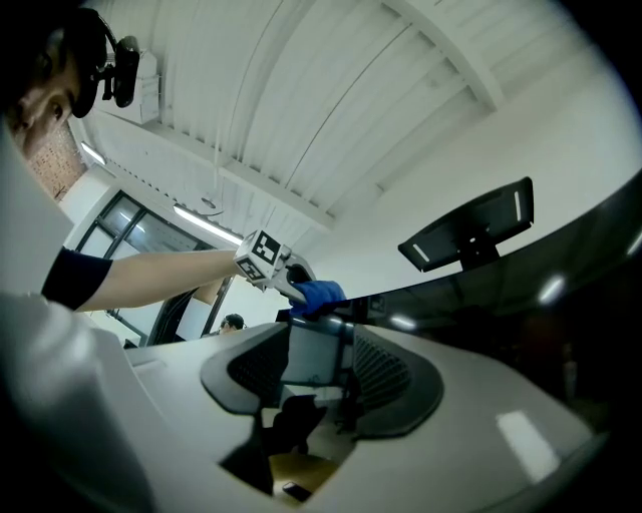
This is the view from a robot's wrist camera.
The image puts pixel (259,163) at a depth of 134 centimeters.
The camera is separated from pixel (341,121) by 91 centimeters.
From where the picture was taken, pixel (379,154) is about 106 centimeters away.
